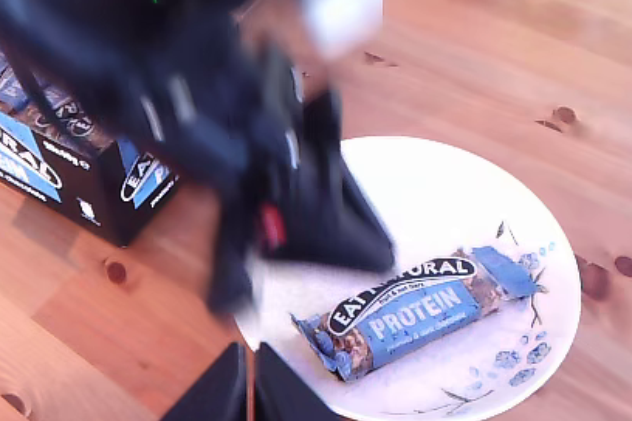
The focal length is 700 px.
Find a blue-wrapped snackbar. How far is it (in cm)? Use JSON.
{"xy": [442, 294], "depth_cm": 38.8}
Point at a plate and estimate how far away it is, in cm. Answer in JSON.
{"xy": [442, 198], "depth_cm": 44.7}
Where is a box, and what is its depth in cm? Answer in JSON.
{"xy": [109, 186], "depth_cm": 40.7}
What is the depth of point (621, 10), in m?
0.573
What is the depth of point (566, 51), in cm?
54.7
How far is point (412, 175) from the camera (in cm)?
45.2
